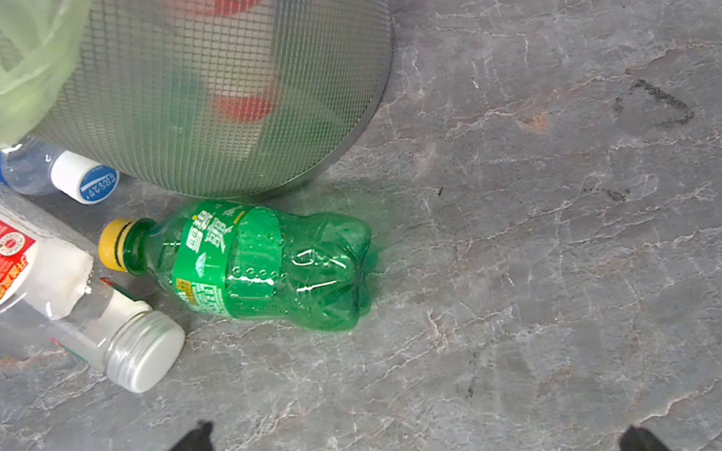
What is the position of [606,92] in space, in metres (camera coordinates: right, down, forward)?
(0.165, -0.083, 0.292)

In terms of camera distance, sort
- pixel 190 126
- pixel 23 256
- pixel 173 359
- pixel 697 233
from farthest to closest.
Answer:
pixel 173 359, pixel 23 256, pixel 697 233, pixel 190 126

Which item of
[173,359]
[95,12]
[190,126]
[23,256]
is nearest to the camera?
[95,12]

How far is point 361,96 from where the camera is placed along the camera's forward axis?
30.1cm

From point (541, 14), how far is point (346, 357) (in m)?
0.254

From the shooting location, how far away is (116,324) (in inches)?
11.40

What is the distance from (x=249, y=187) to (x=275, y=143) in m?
0.045

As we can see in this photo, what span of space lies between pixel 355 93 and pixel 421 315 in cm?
13.5

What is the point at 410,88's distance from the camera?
1.059 ft

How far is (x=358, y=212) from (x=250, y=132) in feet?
0.304

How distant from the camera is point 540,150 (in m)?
0.293

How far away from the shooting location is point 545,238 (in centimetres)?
28.2

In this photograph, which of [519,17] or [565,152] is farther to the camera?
[519,17]

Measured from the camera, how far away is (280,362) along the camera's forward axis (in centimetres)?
30.3

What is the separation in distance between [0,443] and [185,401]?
12.2cm

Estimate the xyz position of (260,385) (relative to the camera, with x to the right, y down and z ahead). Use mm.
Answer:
(-59, 90, 302)

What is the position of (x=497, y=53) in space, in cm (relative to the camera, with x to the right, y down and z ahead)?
(9.7, -11.3, 31.4)

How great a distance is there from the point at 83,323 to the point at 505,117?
28.5 centimetres

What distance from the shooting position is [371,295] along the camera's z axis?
0.298 meters

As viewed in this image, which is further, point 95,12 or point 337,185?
point 337,185

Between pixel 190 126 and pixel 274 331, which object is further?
pixel 274 331

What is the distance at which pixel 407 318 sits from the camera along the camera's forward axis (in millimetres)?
291

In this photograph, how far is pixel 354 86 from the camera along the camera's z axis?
28.6 cm
